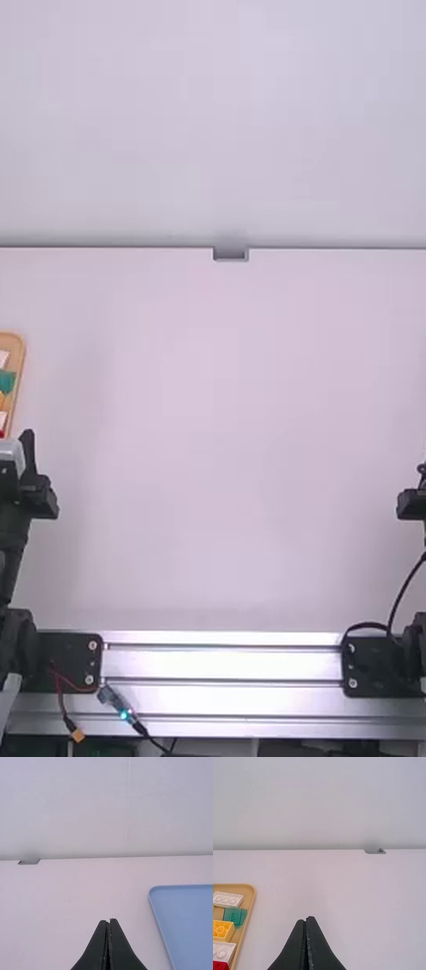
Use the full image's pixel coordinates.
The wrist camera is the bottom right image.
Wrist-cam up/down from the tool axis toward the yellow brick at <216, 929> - down
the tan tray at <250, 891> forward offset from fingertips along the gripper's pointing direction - 25.5 centimetres
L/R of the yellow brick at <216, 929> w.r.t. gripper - left
